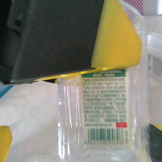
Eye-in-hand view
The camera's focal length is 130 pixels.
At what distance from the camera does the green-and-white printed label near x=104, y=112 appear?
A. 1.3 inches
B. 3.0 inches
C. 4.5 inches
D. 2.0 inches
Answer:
B
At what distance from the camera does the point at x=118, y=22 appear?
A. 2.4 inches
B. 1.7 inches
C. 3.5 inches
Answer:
A
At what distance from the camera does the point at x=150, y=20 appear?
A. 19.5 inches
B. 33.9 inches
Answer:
A
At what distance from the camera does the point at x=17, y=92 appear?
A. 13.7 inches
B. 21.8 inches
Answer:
B
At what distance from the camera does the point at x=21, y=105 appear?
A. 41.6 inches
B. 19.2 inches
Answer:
B
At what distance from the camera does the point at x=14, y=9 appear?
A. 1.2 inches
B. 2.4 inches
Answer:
B
